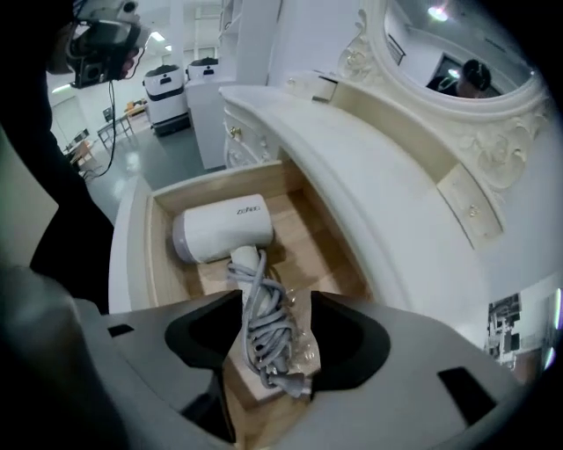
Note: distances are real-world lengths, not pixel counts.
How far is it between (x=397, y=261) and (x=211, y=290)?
0.711 ft

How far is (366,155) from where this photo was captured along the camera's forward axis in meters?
0.162

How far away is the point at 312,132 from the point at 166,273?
271 mm

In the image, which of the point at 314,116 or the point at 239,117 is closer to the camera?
the point at 314,116

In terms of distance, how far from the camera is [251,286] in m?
0.143

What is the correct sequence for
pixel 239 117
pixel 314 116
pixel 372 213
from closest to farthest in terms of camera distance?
pixel 372 213 < pixel 314 116 < pixel 239 117

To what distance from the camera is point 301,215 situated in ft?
0.835

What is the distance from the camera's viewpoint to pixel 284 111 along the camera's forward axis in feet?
0.673

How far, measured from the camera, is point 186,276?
0.165 metres

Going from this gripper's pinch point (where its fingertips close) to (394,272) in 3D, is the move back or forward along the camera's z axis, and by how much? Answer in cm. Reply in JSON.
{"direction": "back", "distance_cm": 2.3}

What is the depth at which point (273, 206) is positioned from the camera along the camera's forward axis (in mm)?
253

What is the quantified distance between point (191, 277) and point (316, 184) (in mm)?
208

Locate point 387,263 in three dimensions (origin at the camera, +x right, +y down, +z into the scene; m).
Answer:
(0.086, 0.030, 0.087)

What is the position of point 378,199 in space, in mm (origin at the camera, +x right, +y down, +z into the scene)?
(103, -28, 119)

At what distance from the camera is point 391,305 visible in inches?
3.00

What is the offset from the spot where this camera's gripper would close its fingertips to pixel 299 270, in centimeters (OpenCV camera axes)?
(3.8, 1.8, 10.0)

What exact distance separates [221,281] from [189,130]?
241.5 centimetres

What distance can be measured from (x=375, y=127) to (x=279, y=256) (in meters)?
0.475

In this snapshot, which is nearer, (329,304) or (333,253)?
(329,304)

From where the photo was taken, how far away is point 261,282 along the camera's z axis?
14.5 cm

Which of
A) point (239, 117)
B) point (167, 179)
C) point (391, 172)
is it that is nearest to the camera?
point (391, 172)

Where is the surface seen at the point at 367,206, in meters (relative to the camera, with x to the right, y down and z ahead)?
(0.082, -0.019, 0.112)

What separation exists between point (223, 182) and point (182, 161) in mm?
1541

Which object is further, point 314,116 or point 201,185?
point 314,116

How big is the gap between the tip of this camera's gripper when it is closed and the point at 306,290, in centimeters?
10.7

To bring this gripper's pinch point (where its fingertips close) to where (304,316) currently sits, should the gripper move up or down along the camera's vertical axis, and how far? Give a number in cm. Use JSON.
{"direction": "down", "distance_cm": 8.0}

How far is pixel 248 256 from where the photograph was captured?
16.5cm
